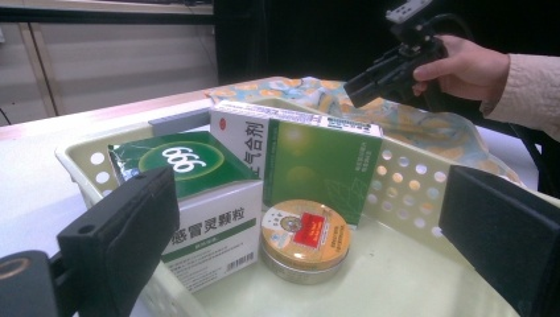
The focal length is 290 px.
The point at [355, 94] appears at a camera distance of 16.8 inches.
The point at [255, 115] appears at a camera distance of 9.2 inches.
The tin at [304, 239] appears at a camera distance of 8.4 inches.
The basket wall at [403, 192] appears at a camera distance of 9.9 inches.
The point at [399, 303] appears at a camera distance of 8.0 inches.
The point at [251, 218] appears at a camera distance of 7.6 inches.
